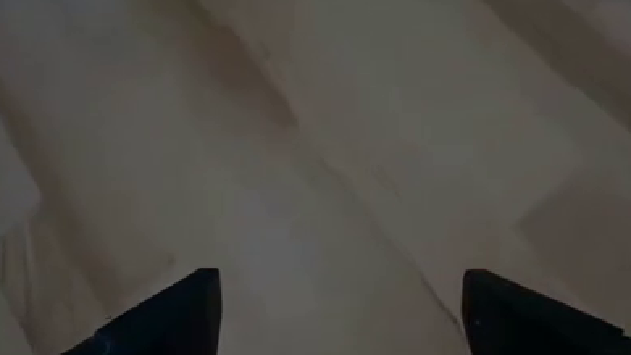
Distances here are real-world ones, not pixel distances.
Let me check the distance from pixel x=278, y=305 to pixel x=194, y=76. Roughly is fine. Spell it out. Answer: One hundred thirty-four millimetres.
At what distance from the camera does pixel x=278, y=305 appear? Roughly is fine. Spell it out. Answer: Two hundred forty-nine millimetres.
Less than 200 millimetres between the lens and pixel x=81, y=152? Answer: No.
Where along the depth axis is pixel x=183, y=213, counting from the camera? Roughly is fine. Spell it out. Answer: Two hundred seventy-one millimetres.
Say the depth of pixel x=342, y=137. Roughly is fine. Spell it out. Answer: Two hundred sixty-five millimetres.
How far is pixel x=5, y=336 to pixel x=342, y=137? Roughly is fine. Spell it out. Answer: Two hundred nine millimetres.
